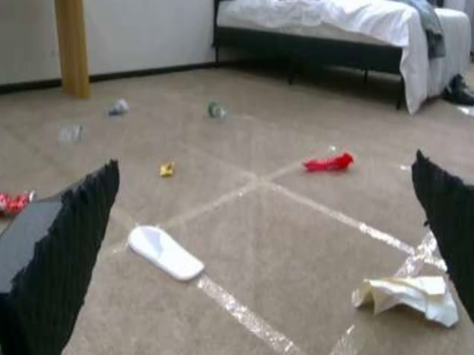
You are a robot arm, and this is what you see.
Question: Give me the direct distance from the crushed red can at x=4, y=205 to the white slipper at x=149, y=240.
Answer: 485 mm

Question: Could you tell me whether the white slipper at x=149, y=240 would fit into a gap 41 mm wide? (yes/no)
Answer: no

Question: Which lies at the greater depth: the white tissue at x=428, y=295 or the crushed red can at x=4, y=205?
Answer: the crushed red can

